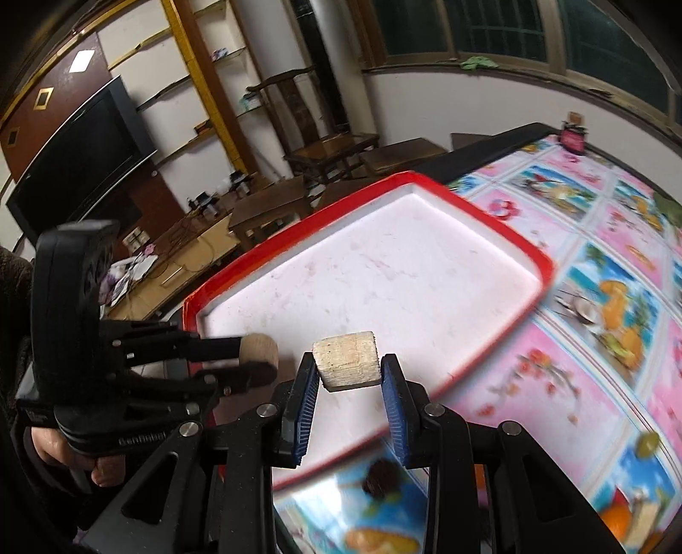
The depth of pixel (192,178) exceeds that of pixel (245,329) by 127.2cm.
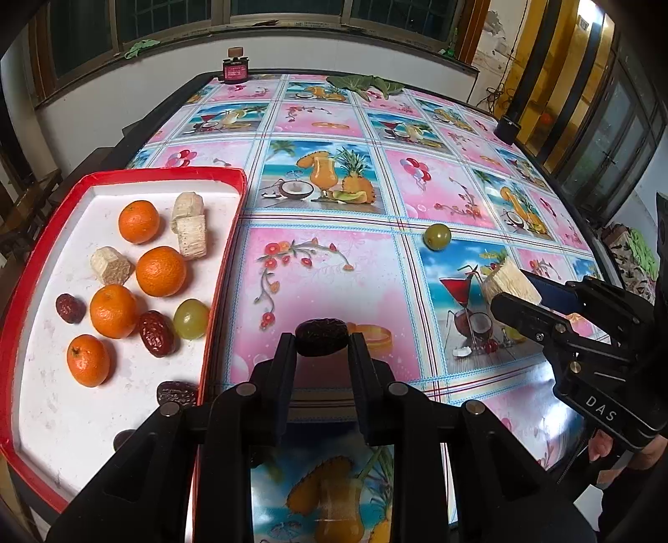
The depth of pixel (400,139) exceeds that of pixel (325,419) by 19.5cm.
